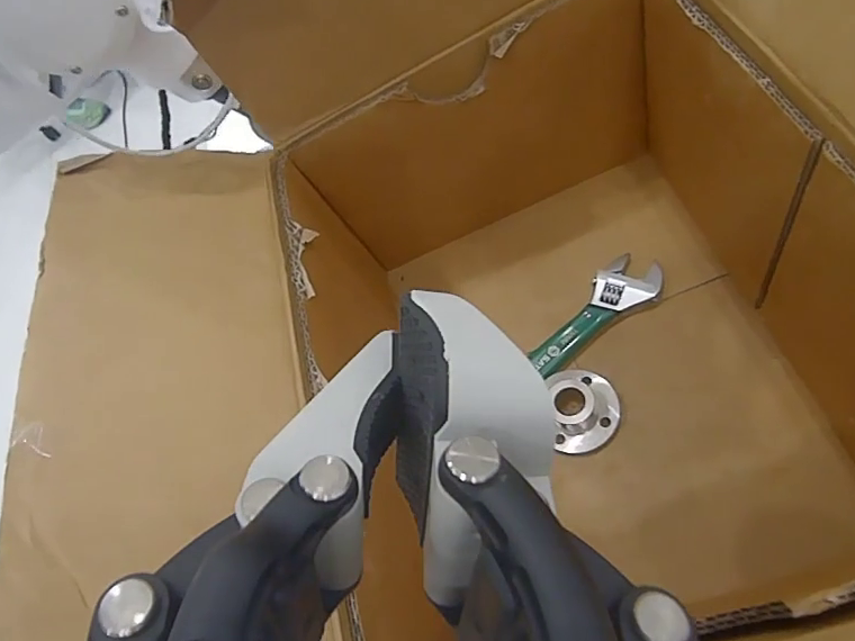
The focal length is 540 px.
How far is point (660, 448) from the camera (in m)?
0.316
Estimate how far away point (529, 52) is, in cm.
29.2
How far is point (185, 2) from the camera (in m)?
0.243
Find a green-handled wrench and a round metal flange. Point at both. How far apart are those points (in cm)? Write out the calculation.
Green-handled wrench: pixel (594, 306), depth ~ 35.5 cm
Round metal flange: pixel (579, 413), depth ~ 33.1 cm
Offset across the image ~ 7.0 cm
Depth offset = 35.5 - 33.1 = 2.4 cm
Total distance = sqrt(offset across the image**2 + depth offset**2) = sqrt(7.0**2 + 2.4**2) = 7.4 cm
